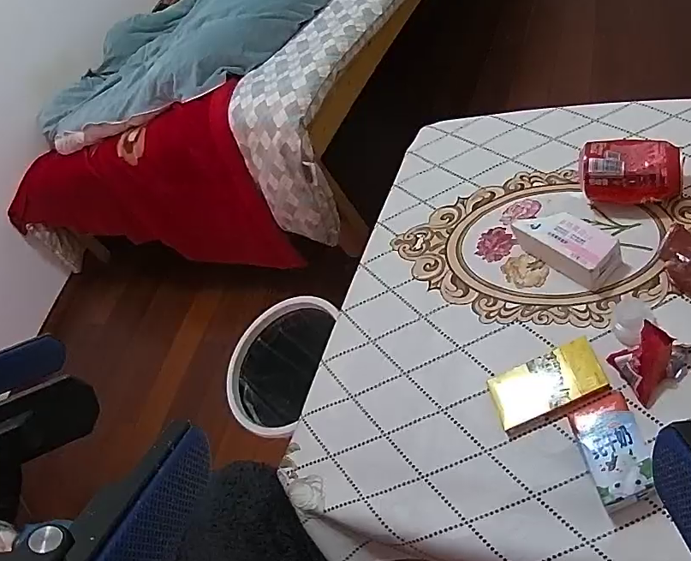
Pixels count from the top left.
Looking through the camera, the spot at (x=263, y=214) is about 118.7 centimetres away.
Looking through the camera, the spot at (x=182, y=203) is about 130.0 centimetres away.
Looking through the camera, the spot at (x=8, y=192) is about 183.2 centimetres away.
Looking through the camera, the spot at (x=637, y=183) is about 46.5 centimetres away.
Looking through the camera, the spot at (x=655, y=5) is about 140.2 centimetres away.
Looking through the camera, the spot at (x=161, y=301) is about 169.2 centimetres away.
